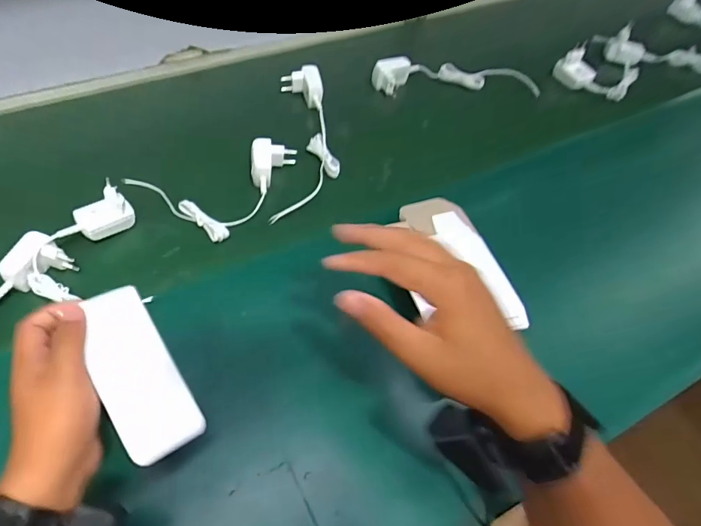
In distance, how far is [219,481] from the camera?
0.373 meters

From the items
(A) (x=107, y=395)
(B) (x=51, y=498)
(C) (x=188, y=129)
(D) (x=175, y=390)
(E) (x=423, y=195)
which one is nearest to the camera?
(B) (x=51, y=498)

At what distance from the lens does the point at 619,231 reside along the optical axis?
0.846m

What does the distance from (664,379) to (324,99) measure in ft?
2.327

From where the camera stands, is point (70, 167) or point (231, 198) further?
point (231, 198)

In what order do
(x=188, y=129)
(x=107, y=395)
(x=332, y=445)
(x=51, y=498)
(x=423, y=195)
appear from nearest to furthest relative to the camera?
(x=51, y=498), (x=107, y=395), (x=332, y=445), (x=423, y=195), (x=188, y=129)

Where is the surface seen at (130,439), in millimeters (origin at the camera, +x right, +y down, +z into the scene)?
(-166, 134, 304)

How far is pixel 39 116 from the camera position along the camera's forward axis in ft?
1.927

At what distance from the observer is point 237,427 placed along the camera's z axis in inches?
15.50

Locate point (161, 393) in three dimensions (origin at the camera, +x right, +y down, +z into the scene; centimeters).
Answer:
(-15.7, 10.9, 33.8)

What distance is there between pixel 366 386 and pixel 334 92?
506 mm

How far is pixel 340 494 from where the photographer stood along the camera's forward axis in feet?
1.252

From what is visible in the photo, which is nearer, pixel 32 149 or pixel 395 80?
pixel 32 149

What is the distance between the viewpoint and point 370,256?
11.39 inches

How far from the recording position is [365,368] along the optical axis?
0.436 meters

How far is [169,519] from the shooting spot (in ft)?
1.152

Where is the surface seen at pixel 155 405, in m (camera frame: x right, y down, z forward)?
(-0.158, 0.116, 0.330)

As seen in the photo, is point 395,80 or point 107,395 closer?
point 107,395

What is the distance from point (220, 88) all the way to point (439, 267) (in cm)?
60.7

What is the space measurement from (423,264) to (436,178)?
1.141 feet

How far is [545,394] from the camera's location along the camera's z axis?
0.945 feet

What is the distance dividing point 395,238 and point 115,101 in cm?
60.6
